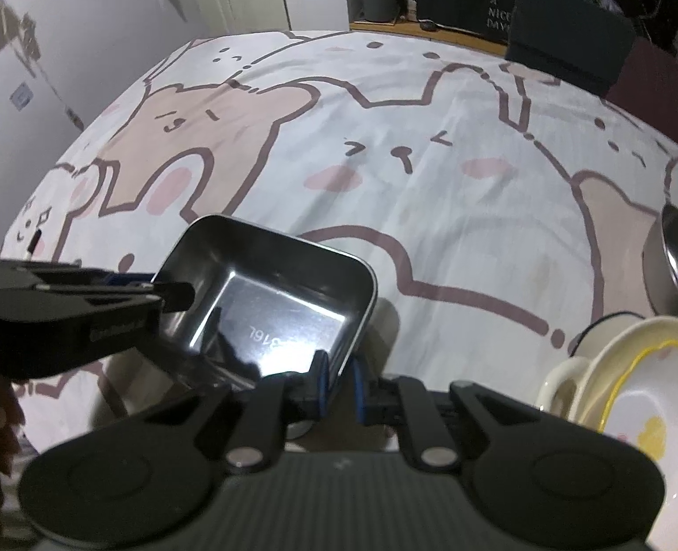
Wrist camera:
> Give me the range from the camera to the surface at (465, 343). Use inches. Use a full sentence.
The camera sees the surface at (465, 343) at a depth of 8.0 inches.
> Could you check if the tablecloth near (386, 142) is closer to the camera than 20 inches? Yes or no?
Yes
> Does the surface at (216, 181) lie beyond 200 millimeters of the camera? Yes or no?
Yes
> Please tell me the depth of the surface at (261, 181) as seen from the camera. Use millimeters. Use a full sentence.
From the viewpoint of this photo, the surface at (261, 181) is 288 millimeters away.
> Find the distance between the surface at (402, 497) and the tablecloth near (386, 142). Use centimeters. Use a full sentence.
The estimated distance from the tablecloth near (386, 142) to the surface at (402, 497) is 30.4 centimeters.
